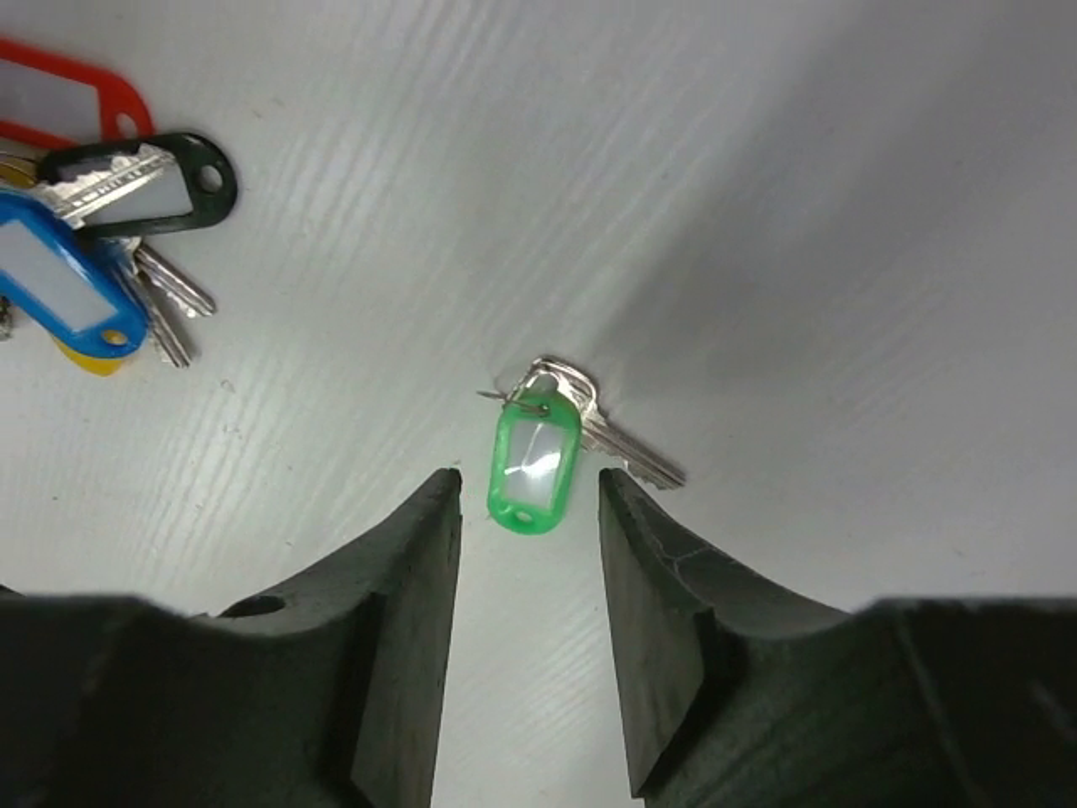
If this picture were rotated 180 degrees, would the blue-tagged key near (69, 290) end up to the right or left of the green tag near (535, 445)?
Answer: right
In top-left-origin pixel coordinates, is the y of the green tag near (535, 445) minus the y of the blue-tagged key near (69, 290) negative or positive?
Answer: positive
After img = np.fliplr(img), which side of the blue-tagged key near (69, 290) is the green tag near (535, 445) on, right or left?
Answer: left
